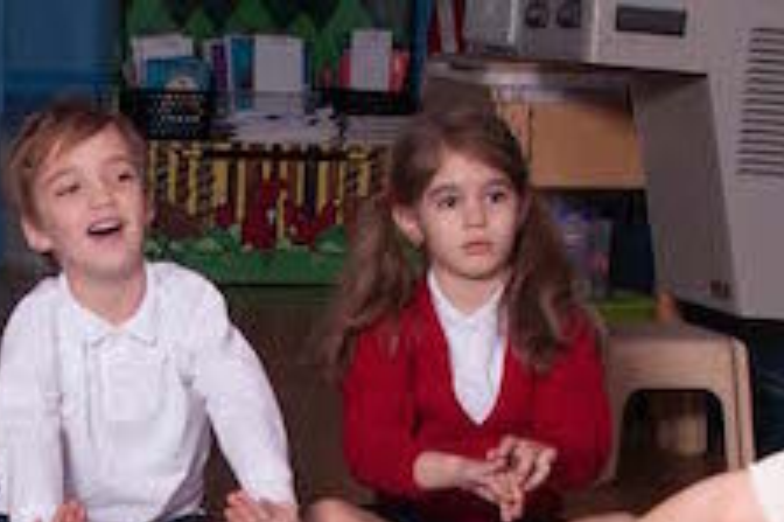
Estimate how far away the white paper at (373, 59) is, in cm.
742.2
